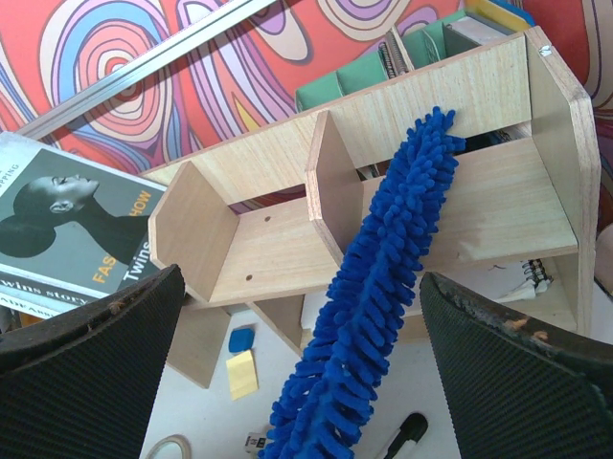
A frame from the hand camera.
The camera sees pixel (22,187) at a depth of 427 millimetres.
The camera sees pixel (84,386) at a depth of 84 millimetres.
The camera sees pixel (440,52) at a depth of 621 millimetres.
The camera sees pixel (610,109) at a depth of 445 millimetres.
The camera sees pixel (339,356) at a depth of 247 millimetres.
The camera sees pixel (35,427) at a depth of 71 millimetres.
